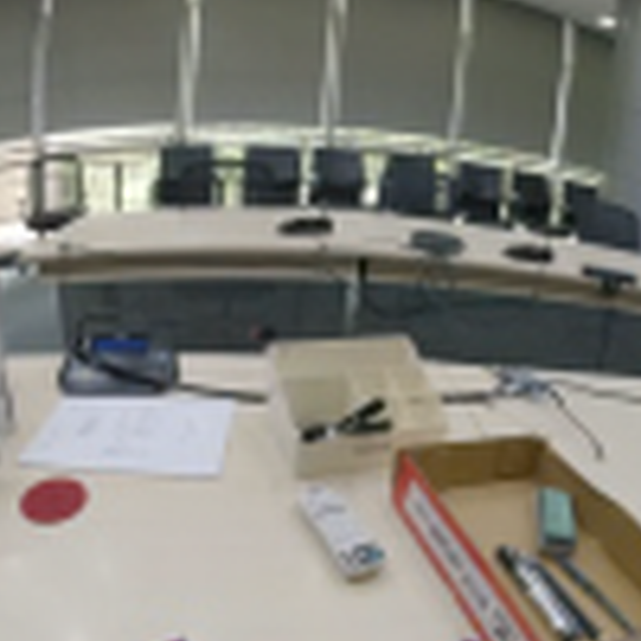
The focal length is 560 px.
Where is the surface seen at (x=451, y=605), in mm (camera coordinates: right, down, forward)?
(136, 285, 506)

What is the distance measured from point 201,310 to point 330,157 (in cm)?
342.8

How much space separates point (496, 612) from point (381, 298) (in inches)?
69.70

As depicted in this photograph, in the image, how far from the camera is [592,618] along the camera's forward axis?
0.484 m

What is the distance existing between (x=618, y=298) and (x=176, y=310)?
5.950 feet

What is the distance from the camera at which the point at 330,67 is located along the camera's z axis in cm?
515.3

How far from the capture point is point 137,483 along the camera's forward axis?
0.664 m

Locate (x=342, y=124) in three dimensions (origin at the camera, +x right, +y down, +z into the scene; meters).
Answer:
(0.212, -1.983, 5.384)

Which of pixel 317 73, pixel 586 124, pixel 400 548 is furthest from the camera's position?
pixel 586 124

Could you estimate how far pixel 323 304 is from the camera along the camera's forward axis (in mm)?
2323

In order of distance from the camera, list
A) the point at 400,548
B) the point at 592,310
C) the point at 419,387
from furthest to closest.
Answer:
the point at 592,310, the point at 419,387, the point at 400,548

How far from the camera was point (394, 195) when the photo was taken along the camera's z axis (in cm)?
534.1

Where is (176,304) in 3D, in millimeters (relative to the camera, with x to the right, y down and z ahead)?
(-567, -78, 2175)

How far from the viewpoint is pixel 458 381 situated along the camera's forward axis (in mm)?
1015

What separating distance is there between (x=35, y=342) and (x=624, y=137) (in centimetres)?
467.3

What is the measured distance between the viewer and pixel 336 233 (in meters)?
2.309

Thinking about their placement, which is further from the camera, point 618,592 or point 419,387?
point 419,387

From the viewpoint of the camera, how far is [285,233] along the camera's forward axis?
7.143 feet

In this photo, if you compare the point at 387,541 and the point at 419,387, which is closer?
the point at 387,541

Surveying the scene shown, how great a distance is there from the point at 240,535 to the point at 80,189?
16.139ft

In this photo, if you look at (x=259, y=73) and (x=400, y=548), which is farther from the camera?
(x=259, y=73)

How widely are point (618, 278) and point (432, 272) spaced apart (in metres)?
0.796

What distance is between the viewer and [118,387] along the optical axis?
88.2 cm
